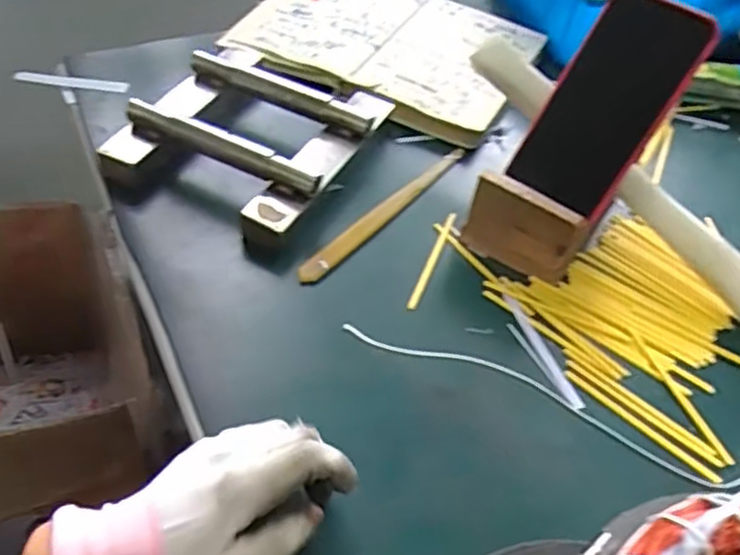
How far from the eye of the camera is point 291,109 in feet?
1.921

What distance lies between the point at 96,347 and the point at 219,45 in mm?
638

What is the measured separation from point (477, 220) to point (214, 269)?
0.659 ft

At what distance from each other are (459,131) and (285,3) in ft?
0.806

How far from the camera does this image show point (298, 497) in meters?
0.350

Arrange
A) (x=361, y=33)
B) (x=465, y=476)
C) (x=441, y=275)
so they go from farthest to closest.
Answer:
(x=361, y=33) > (x=441, y=275) > (x=465, y=476)

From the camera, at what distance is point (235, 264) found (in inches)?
19.90

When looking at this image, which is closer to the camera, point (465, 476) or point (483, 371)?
point (465, 476)

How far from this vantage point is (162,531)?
1.043ft

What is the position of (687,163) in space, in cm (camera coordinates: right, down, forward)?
(29.2, -10.4, 66.4)

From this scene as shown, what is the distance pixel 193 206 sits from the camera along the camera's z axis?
54.3 centimetres

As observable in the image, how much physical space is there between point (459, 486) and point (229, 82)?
39.7cm

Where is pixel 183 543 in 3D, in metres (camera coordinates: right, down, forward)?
(-0.091, 0.129, 0.315)

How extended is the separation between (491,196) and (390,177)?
0.109 meters

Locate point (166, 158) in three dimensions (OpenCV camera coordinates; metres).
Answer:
(-0.166, -0.097, 0.543)

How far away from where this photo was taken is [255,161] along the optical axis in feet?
1.714

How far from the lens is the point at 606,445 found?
1.394 feet

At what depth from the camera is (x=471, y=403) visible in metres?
0.443

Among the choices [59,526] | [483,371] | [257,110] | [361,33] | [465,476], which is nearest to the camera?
[59,526]

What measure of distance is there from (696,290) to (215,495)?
1.310 ft

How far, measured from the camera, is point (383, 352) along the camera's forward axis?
1.525ft

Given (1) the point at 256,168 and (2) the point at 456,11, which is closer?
(1) the point at 256,168

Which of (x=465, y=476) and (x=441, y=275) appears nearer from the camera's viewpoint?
(x=465, y=476)
